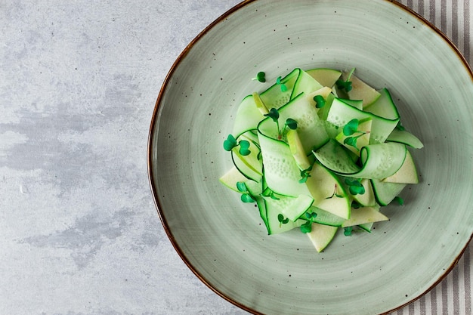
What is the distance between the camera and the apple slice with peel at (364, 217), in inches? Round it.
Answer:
22 inches
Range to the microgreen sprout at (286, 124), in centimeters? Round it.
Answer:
53 centimeters
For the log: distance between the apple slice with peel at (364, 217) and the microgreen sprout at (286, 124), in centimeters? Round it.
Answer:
11 centimeters
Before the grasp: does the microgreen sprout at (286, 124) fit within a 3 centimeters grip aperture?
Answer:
yes
